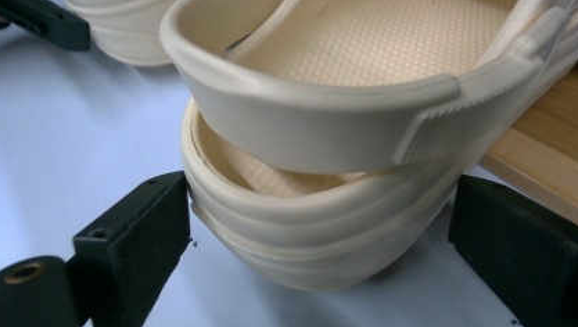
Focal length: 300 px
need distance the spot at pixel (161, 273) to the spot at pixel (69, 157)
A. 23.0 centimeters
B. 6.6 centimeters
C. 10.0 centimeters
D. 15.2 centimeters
D
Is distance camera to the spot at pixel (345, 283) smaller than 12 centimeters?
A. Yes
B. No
A
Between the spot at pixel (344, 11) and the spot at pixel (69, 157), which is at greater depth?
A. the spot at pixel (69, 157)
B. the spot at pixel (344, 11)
A
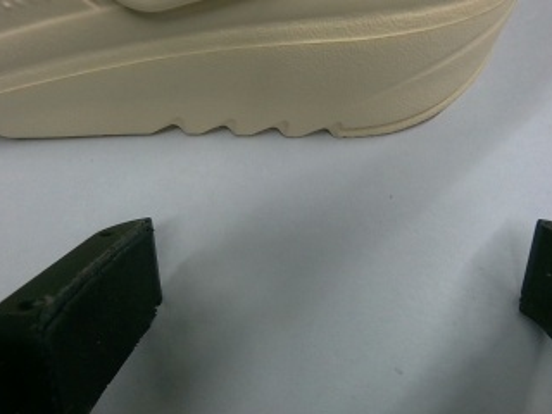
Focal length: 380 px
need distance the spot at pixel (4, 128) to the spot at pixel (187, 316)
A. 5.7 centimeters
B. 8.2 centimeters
B
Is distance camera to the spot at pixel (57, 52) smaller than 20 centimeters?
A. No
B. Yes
B
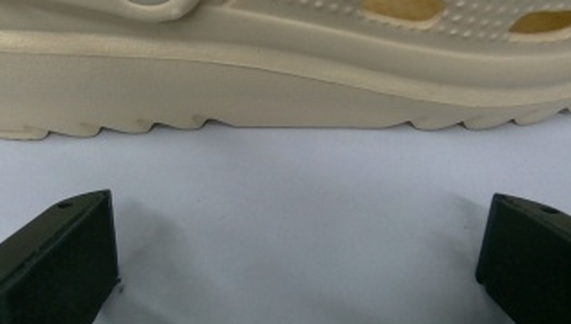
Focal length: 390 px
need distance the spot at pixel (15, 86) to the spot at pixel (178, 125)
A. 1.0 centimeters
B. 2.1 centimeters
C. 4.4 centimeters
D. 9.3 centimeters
C
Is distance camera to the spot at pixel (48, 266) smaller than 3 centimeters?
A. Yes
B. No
B
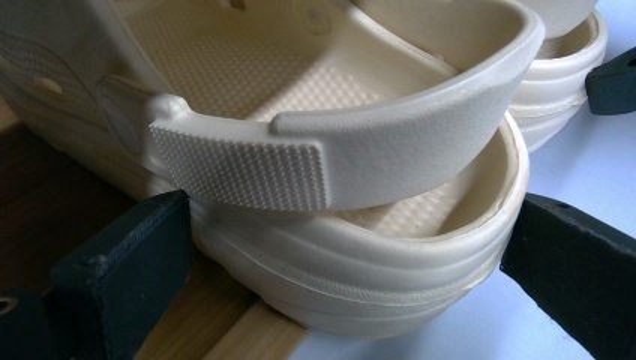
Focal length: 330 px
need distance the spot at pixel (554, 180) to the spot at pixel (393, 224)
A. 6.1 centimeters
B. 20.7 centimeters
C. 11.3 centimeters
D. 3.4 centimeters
C
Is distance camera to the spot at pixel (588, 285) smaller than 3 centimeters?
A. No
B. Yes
A
